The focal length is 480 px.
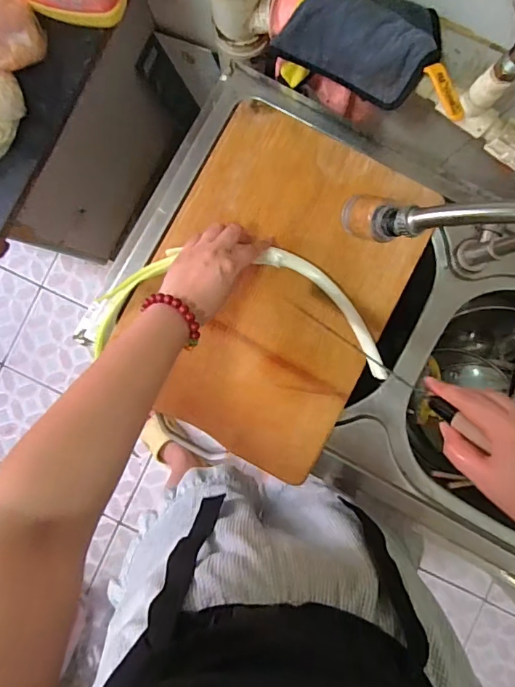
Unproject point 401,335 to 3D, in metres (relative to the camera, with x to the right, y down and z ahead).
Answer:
(0.195, -0.014, 0.651)

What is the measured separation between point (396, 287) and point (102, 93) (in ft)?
2.143

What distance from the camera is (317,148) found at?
56.9 cm

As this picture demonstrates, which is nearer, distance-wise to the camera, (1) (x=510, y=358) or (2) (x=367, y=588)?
(2) (x=367, y=588)

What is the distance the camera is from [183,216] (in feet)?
1.882

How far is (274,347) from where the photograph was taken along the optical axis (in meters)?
0.567

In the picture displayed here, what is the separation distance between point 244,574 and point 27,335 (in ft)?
3.818

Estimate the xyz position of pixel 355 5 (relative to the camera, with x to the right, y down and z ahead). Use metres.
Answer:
(0.102, -0.352, 0.456)

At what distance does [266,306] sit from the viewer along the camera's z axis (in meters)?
0.568

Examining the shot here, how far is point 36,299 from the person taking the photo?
1370 millimetres

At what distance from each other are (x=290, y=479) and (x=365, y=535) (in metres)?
0.104

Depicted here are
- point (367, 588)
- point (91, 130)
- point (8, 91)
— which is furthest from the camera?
point (91, 130)

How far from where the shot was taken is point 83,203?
3.043 ft

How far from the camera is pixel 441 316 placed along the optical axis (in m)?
0.608

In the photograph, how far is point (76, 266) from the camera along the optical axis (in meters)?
1.369

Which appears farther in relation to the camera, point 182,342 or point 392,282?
point 392,282

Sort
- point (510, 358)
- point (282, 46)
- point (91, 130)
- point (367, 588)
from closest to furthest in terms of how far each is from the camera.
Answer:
1. point (367, 588)
2. point (282, 46)
3. point (510, 358)
4. point (91, 130)

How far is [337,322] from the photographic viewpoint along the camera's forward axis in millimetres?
566

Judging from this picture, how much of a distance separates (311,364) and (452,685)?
303 millimetres

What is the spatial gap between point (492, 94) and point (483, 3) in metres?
0.130

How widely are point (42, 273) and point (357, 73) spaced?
1.161 meters

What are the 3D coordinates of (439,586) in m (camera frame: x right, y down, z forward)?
(0.508, 0.665, 1.436)
